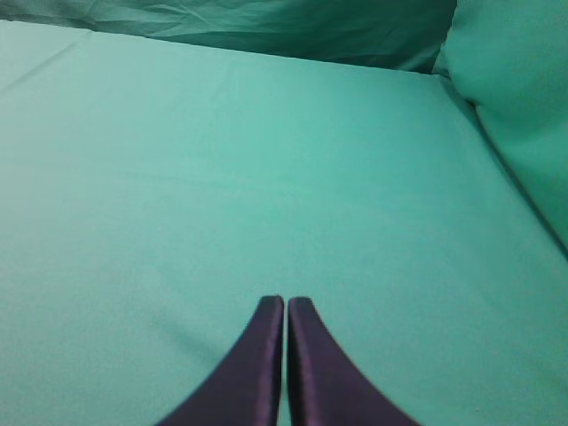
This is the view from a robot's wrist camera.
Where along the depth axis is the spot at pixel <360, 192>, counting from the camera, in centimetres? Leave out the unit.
36.8
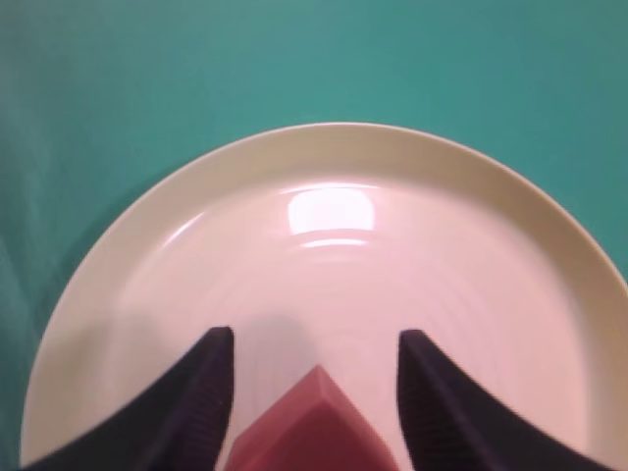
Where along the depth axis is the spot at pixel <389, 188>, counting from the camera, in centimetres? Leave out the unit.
20.4
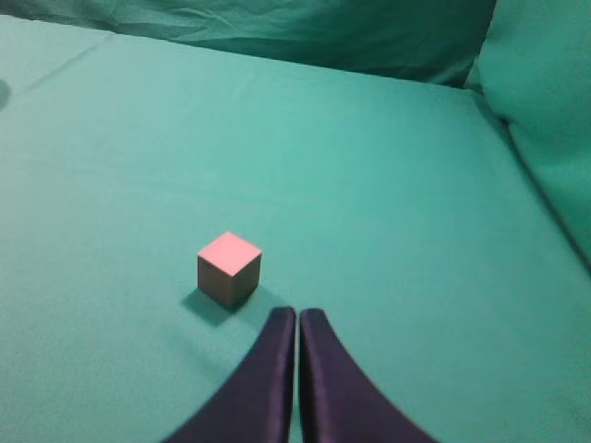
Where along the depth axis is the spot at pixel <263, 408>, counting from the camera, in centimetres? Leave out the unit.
7.2
